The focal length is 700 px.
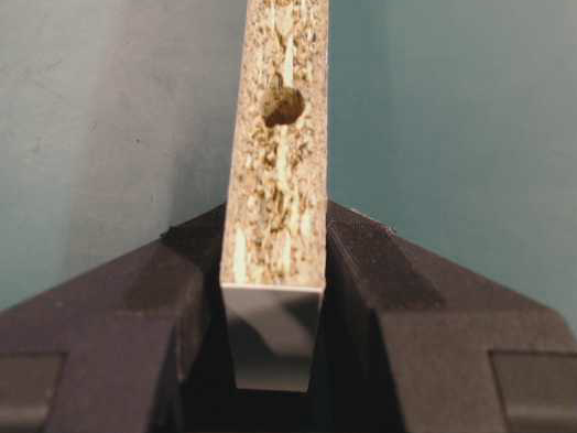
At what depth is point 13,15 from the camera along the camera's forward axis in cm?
20.6

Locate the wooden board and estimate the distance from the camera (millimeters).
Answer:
(278, 137), 121 millimeters

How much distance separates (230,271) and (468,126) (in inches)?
4.03

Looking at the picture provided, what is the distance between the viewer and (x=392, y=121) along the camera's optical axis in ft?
0.636

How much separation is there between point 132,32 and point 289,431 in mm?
122

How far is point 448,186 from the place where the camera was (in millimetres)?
185

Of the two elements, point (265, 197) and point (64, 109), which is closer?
point (265, 197)

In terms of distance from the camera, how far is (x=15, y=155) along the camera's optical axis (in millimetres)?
183

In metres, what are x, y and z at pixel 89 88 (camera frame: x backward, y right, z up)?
(-0.194, -0.056, 0.036)

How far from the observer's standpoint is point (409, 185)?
7.26 inches

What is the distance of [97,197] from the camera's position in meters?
0.178

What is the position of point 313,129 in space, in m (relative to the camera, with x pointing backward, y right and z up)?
(-0.122, 0.004, 0.015)

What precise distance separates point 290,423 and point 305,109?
7.0 centimetres

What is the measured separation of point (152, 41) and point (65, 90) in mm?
30

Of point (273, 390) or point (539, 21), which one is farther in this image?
point (539, 21)

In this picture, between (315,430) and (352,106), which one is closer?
(315,430)

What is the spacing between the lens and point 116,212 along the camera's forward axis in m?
0.176

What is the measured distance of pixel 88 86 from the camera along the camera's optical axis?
0.194 metres
